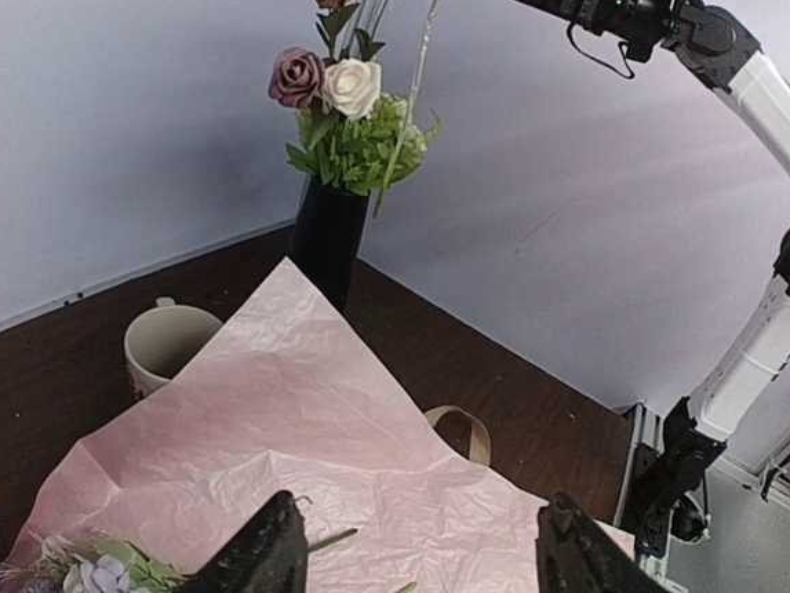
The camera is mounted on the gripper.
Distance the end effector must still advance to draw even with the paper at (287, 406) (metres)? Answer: 0.235 metres
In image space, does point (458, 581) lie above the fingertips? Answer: no
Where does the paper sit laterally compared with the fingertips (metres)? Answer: 0.115 metres left
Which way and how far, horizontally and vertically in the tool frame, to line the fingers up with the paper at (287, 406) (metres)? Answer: 0.115 metres left, 0.172 metres down
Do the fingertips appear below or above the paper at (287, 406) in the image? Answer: below
